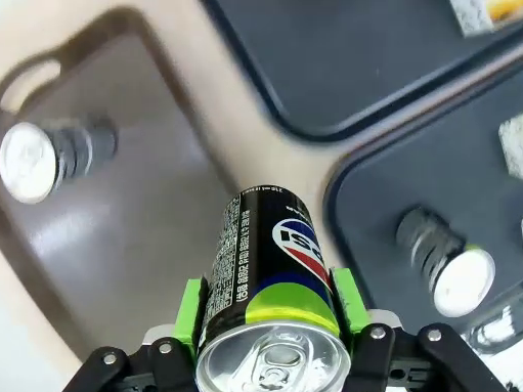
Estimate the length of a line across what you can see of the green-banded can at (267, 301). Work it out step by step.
True size ≈ 4.6 cm
Edge pixels: (204, 317), (330, 286)
Apparent size = √((330 - 204)² + (317 - 286)²) = 130 px
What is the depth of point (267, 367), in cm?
10.9
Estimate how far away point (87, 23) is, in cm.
31.9
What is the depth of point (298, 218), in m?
0.167
